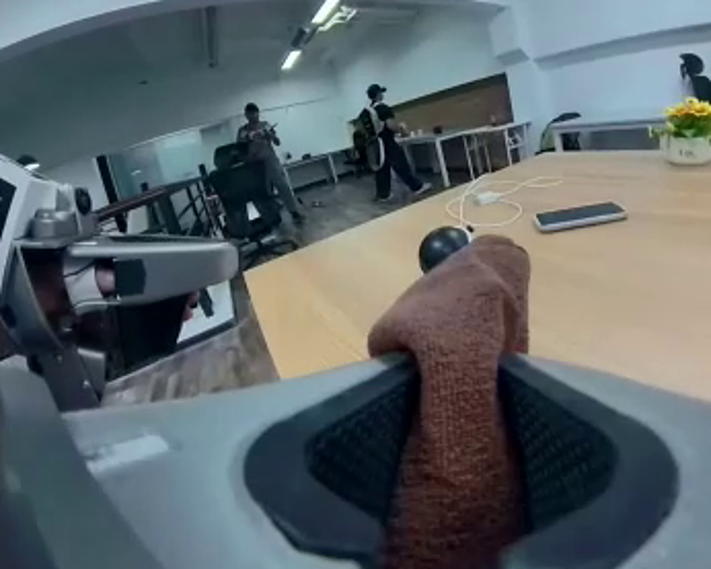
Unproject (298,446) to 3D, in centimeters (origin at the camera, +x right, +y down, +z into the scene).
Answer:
(-1.4, 3.5, 7.1)

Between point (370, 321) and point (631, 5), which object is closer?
point (370, 321)

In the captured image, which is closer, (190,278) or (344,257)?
(190,278)

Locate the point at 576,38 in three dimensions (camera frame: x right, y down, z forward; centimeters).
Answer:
(201.4, -236.9, 183.9)

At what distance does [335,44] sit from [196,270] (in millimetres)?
6822

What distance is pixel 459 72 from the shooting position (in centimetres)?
345.3

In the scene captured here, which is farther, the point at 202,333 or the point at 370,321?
the point at 202,333

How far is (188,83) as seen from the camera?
17.848ft

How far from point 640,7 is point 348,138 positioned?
5519 millimetres

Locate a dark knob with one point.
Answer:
(444,247)

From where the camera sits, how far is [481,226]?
22.13 inches

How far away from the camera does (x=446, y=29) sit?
3.236 m

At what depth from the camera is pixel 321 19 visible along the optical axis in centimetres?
351.8

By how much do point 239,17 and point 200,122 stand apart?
2.398m

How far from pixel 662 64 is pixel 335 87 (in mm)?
5722

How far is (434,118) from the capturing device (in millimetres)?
4372

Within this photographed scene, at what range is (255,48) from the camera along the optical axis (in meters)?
5.467

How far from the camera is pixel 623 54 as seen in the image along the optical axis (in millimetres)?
1563
